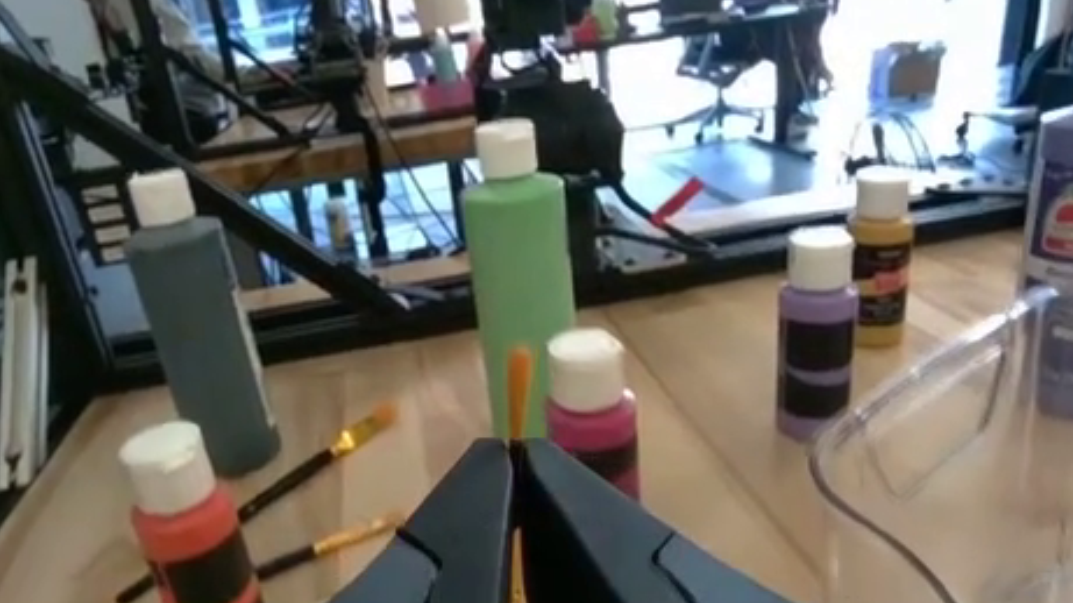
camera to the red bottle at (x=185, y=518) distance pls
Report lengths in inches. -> About 10.0 in.
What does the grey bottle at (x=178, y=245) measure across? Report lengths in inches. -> About 1.8 in.
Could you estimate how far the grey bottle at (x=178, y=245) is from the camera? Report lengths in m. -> About 0.361 m.
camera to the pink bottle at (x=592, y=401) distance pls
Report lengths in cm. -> About 27.3 cm.
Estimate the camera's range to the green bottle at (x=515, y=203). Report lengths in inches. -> About 13.5 in.
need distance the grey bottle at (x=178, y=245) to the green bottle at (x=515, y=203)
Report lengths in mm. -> About 161 mm.
